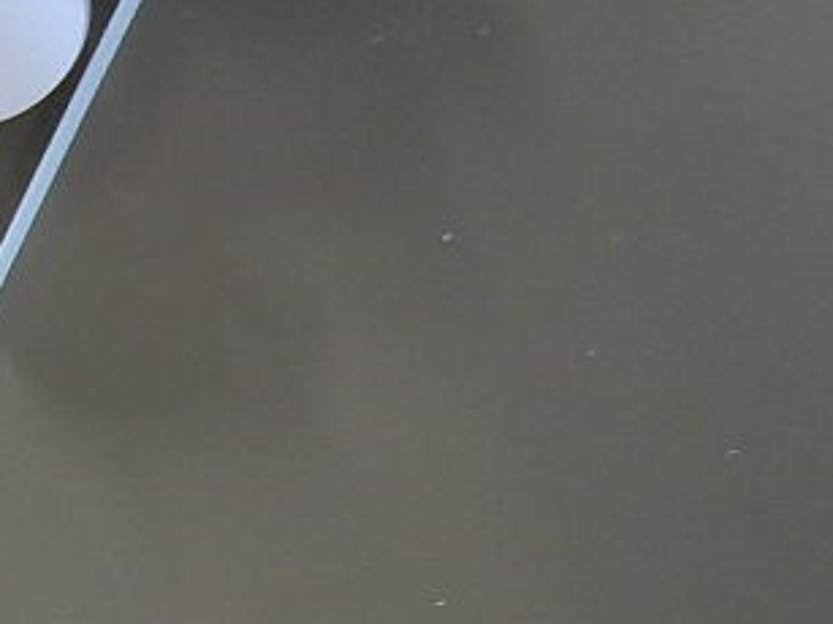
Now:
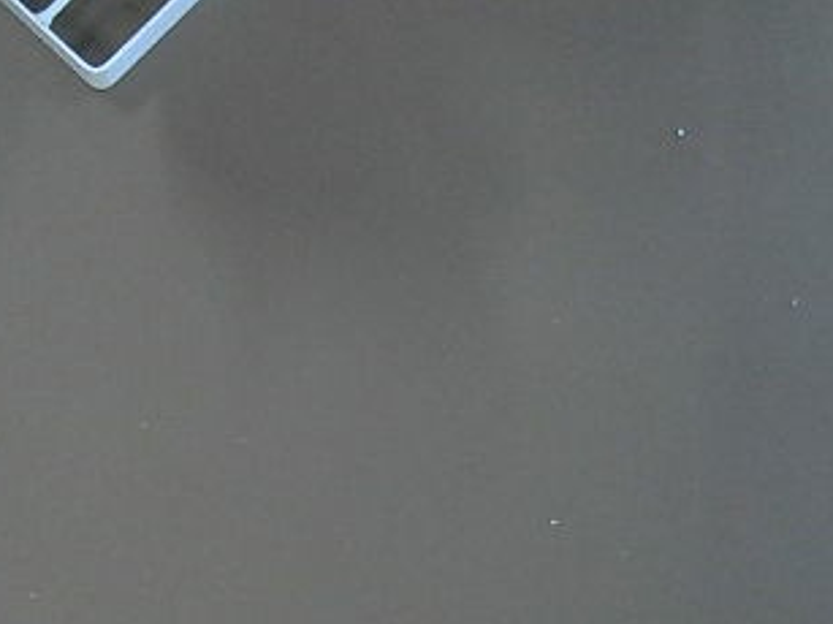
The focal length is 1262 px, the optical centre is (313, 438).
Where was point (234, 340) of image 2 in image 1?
[131, 535]
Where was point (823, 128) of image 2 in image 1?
[573, 188]
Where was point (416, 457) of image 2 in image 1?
[307, 585]
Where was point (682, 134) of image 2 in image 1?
[450, 235]
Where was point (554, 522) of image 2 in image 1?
[438, 605]
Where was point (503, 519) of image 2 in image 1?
[394, 615]
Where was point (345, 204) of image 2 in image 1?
[186, 392]
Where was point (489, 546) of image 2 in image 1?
out of view
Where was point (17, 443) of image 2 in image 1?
out of view
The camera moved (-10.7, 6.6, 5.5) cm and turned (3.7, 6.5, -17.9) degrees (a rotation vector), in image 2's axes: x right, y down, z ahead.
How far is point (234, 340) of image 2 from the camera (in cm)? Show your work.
In image 1: (131, 535)
Lens distortion: small
Corrected for the turn = (131, 535) rotated by (-3.7, -6.5, 17.9) degrees = (-52, 534)
Parallax in x = -52 - 234 = -286 px
Pixels from centre = -52 - 313 = -365 px
Depth = (focal length * move right - pixels from centre * move ahead) / parallax = (1262 * (-10.7) - (-365) * 5.5) / (-286) = (-13503.4 - (-2007.5)) / (-286) = -11495.9 / (-286) = 40.2 cm
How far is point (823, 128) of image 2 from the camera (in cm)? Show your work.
In image 1: (573, 188)
Lens distortion: small
Corrected for the turn = (573, 188) rotated by (-3.7, -6.5, 17.9) degrees = (477, 342)
Parallax in x = 477 - 823 = -346 px
Pixels from centre = 477 - 313 = 164 px
Depth = (focal length * move right - pixels from centre * move ahead) / parallax = (1262 * (-10.7) - 164 * 5.5) / (-346) = (-13503.4 - 902) / (-346) = -14405.4 / (-346) = 41.6 cm
